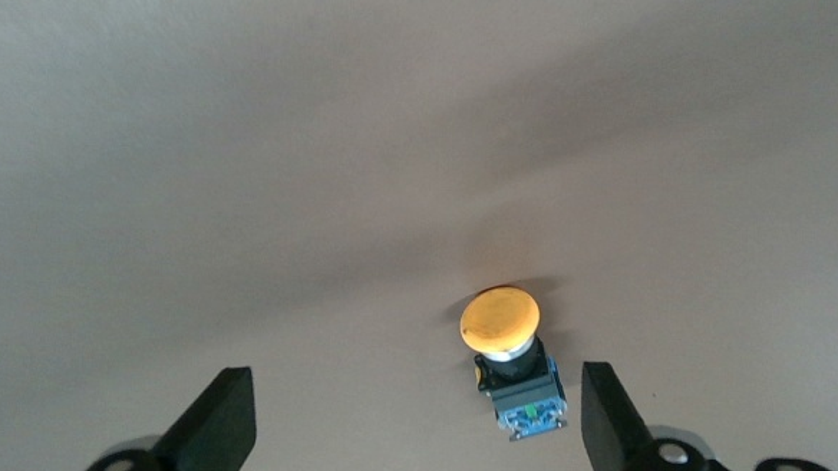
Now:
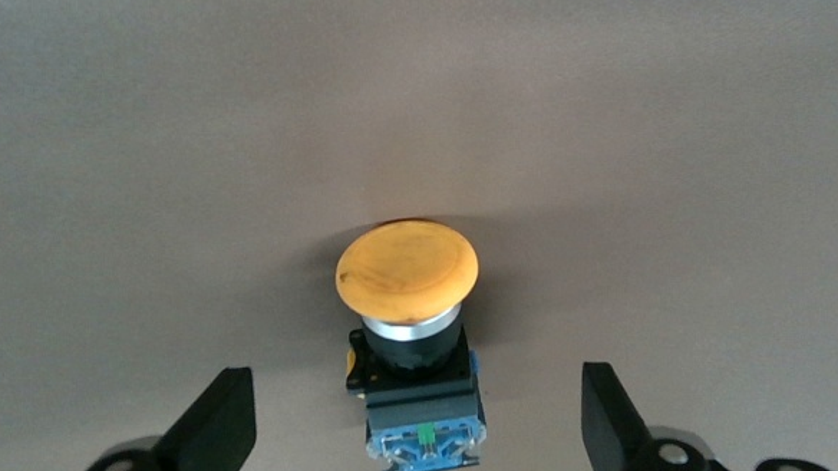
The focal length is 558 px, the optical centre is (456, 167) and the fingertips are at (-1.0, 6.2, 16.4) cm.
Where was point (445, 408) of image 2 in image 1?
[538, 394]
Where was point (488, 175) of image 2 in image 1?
[536, 255]
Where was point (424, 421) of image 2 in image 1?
[527, 403]
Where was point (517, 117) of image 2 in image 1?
[544, 220]
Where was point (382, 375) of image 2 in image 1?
[497, 380]
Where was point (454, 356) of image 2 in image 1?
[537, 363]
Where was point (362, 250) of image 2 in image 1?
[472, 313]
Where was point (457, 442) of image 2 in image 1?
[551, 413]
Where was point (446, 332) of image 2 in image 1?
[528, 352]
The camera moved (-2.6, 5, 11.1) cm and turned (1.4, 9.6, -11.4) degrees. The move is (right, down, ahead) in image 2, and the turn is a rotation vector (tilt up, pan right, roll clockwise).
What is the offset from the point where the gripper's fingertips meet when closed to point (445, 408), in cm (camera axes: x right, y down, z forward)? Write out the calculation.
Match in image 1: (538, 394)
Lens distortion: small
With the camera's turn undone = (538, 394) rotated by (-1.4, -9.6, 11.4) degrees = (397, 412)
Parallax in x = 397 - 445 = -48 px
Pixels from centre = 397 - 456 = -59 px
Depth = (focal length * move right - pixels from centre * move ahead) / parallax = (558 * (-2.6) - (-59) * 11.1) / (-48) = (-1450.8 - (-654.9)) / (-48) = -795.9 / (-48) = 16.6 cm
Right of the camera = (x - centre x) * depth / focal length = (445 - 456) * 16.6 / 558 = -0.3 cm
Down from the camera = (y - centre y) * depth / focal length = (408 - 167) * 16.6 / 558 = 7.2 cm
Offset = (right, down, depth) - fingertips = (-0.3, 7.2, 16.6) - (-1.0, 6.2, 16.4) = (0.7, 1.0, 0.2) cm
Between the fingers? maybe
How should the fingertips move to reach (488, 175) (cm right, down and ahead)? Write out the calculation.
Match in image 1: (536, 255)
Lens distortion: small
With the camera's turn undone = (536, 255) rotated by (-1.4, -9.6, 11.4) degrees = (422, 273)
Parallax in y = 273 - 175 = 98 px
Pixels from centre = 273 - 167 = 106 px
Depth = (focal length * move down - pixels from centre * move ahead) / parallax = (558 * 5 - 106 * 11.1) / 98 = (2790 - 1176.6) / 98 = 1613.4 / 98 = 16.5 cm
Right of the camera = (x - centre x) * depth / focal length = (488 - 456) * 16.5 / 558 = 0.9 cm
Down from the camera = (y - centre y) * depth / focal length = (175 - 167) * 16.5 / 558 = 0.2 cm
Offset = (right, down, depth) - fingertips = (0.9, 0.2, 16.5) - (-1.0, 6.2, 16.4) = (1.9, -6.0, 0.1) cm
Between the fingers? no
